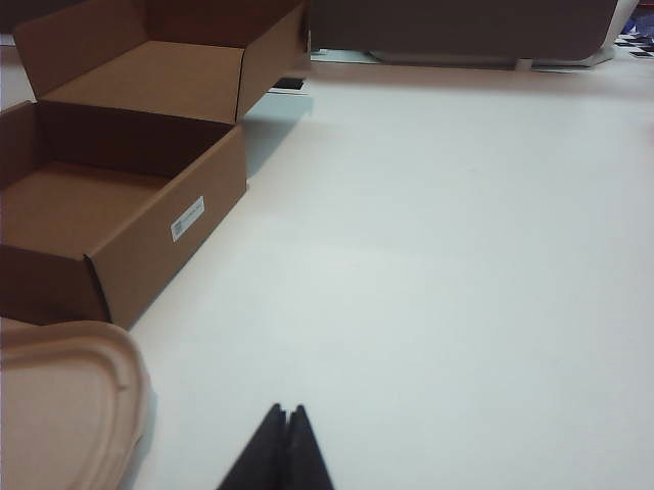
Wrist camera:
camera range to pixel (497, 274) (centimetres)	33
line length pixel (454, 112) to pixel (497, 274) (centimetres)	31
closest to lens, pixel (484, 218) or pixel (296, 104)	pixel (484, 218)
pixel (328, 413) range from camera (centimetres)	24
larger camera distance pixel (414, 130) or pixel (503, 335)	pixel (414, 130)
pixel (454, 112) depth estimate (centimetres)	58
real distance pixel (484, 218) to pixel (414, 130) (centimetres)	19
